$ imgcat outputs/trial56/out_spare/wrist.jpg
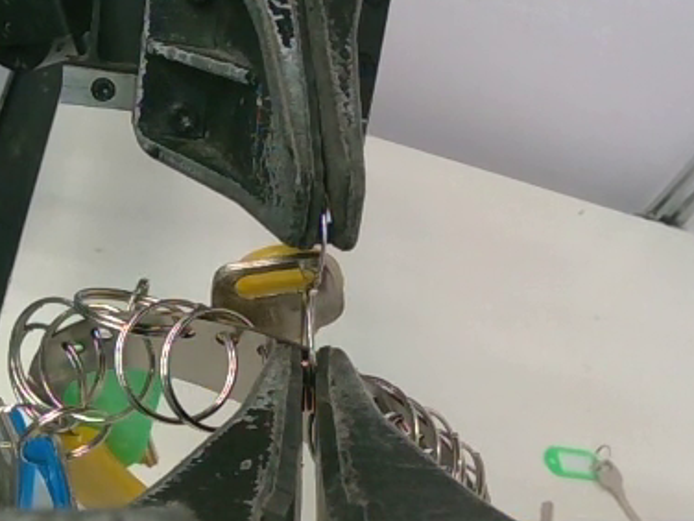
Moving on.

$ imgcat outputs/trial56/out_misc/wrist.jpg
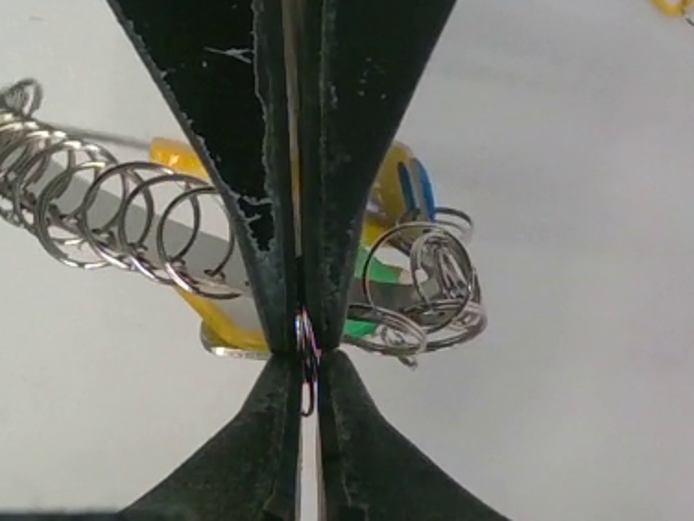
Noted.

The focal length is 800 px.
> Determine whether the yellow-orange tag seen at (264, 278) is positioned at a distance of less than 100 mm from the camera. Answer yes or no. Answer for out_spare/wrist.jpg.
no
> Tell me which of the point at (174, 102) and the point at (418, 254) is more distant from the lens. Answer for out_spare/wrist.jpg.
the point at (418, 254)
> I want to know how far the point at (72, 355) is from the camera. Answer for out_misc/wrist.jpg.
about 357 mm
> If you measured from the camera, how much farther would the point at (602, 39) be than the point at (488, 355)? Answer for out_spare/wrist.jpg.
about 178 mm
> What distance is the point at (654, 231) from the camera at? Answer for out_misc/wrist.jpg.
about 462 mm
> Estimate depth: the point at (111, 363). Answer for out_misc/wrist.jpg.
about 364 mm
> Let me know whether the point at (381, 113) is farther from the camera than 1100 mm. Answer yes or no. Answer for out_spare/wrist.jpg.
no
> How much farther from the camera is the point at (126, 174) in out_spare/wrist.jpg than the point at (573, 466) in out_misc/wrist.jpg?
98 mm
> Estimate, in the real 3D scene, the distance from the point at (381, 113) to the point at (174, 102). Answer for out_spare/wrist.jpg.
about 668 mm
